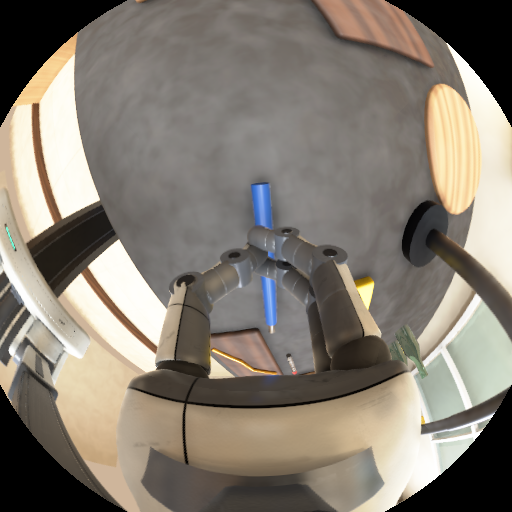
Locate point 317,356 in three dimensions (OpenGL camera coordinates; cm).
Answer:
(2.6, -4.2, -6.0)

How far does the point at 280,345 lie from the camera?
1.134 ft

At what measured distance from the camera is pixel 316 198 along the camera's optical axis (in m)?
0.185

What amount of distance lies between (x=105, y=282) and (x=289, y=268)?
7.394ft

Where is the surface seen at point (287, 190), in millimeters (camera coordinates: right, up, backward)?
(35, 73, -181)

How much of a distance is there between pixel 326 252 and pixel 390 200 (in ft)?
0.654

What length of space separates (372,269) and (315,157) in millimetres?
198

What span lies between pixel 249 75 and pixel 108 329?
3562 mm

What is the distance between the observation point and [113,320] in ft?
6.119

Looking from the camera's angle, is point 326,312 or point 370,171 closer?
point 326,312

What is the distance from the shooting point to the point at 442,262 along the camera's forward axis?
236 millimetres

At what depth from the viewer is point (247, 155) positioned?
0.161 metres

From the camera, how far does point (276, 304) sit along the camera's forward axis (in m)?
0.257

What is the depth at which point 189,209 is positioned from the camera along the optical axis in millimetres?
191

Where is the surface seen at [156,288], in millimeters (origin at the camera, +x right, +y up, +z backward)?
(-170, -56, -258)

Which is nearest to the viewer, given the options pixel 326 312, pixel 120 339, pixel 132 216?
pixel 326 312

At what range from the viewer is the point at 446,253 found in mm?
140

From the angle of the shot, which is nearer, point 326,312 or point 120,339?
point 326,312

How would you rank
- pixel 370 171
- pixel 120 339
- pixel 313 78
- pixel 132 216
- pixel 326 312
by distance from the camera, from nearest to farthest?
pixel 326 312
pixel 313 78
pixel 370 171
pixel 132 216
pixel 120 339

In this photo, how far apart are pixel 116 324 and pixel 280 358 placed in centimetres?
282.5

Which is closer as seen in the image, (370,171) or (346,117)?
(346,117)

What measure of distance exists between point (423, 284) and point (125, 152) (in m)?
0.608

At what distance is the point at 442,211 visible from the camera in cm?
15.6
